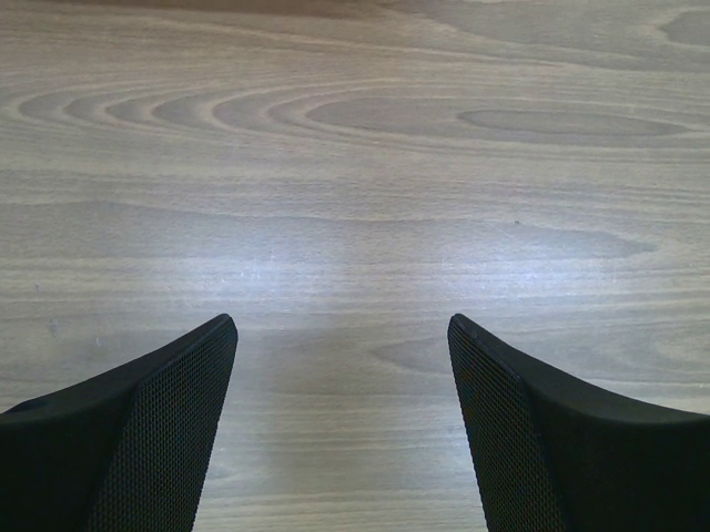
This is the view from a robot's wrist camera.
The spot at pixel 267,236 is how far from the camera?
The estimated depth of the spot at pixel 267,236 from the camera is 26 centimetres.

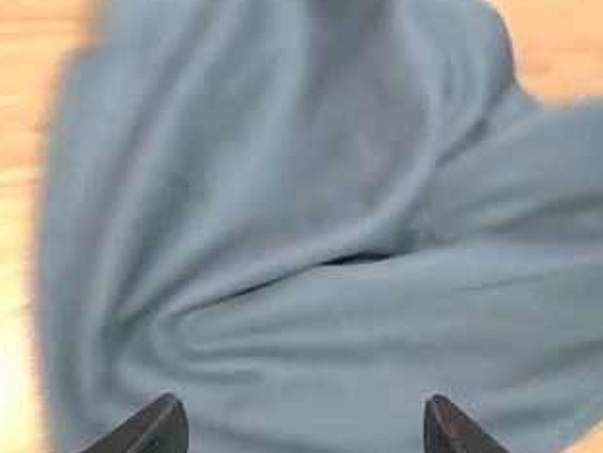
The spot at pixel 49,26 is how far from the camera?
The estimated depth of the spot at pixel 49,26 from the camera is 32 centimetres.

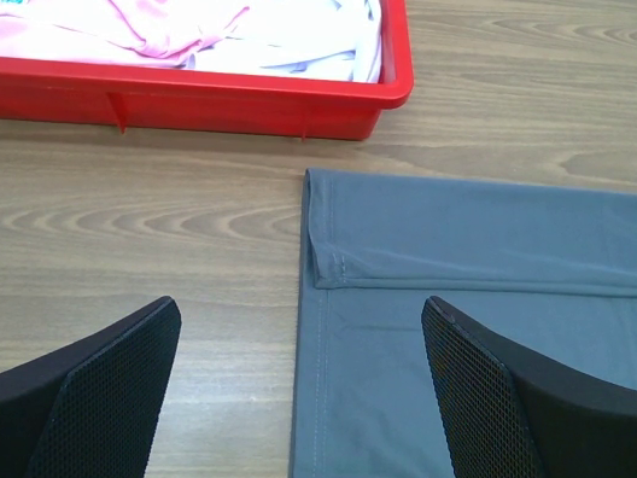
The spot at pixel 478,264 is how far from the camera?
The estimated depth of the spot at pixel 478,264 from the camera is 38 centimetres.

